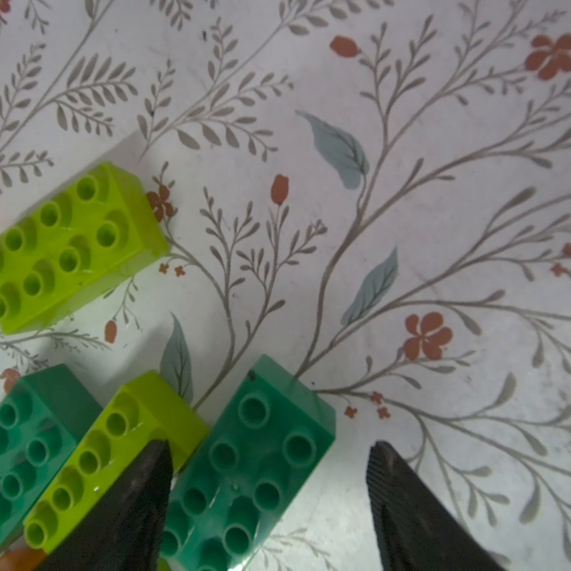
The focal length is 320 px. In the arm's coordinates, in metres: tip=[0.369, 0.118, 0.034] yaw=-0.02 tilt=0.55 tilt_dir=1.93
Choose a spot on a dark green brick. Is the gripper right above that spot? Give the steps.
Dark green brick: at (251, 474)
Where the gripper would land: (271, 461)
Error right in the image ≈ -0.006 m
Error up in the image ≈ -0.003 m
Image right, in the arm's axes = (cos(yaw), sin(yaw)) = (cos(-0.02), sin(-0.02)) = (1.000, -0.020)
Image up, in the arm's axes = (-sin(yaw), cos(yaw)) = (0.020, 1.000)
Move = error right * image right + error up * image up = -0.006 * (1.000, -0.020) + (-0.003) * (0.020, 1.000) = (-0.006, -0.003) m
New position = tip + move = (0.369, 0.118) + (-0.006, -0.003) = (0.363, 0.115) m
Length of the move = sqrt((-0.006)^2 + (-0.003)^2) = 0.007 m
Lined up (within 0.02 m)? 0.007 < 0.02, so yes
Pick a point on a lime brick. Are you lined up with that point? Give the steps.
Lime brick: at (124, 434)
Where the gripper would land: (271, 461)
Error right in the image ≈ -0.049 m
Error up in the image ≈ 0.004 m
Image right, in the arm's axes = (cos(yaw), sin(yaw)) = (cos(-0.02), sin(-0.02)) = (1.000, -0.020)
Image up, in the arm's axes = (-sin(yaw), cos(yaw)) = (0.020, 1.000)
Move = error right * image right + error up * image up = -0.049 * (1.000, -0.020) + 0.004 * (0.020, 1.000) = (-0.049, 0.005) m
New position = tip + move = (0.369, 0.118) + (-0.049, 0.005) = (0.320, 0.123) m
Length of the move = sqrt((-0.049)^2 + 0.005^2) = 0.049 m
Lined up (within 0.02 m)? 0.049 >= 0.02, so no
